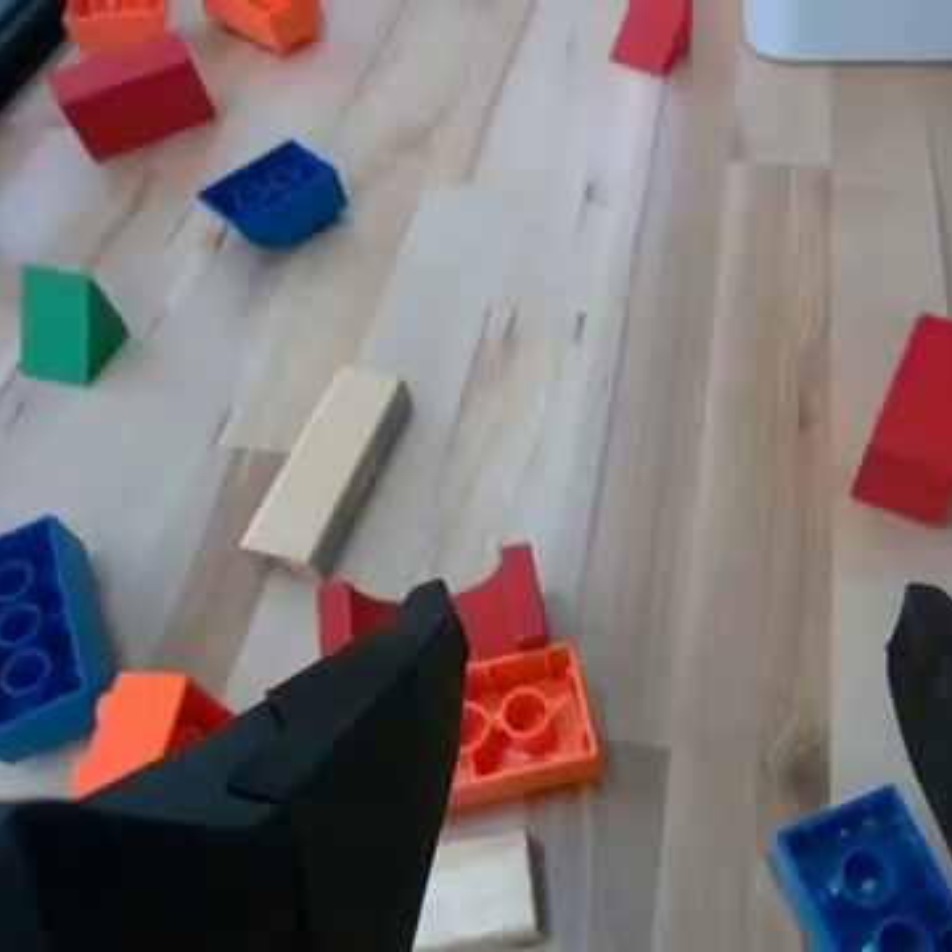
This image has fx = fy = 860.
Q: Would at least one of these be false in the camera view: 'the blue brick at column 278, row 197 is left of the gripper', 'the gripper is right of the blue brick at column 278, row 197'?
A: no
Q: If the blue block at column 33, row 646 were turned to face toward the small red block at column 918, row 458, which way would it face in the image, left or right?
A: right
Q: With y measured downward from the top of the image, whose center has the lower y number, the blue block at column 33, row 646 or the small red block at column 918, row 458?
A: the small red block
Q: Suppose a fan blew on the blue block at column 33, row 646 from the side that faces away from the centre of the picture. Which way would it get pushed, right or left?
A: right
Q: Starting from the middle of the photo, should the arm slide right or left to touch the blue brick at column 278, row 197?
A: left
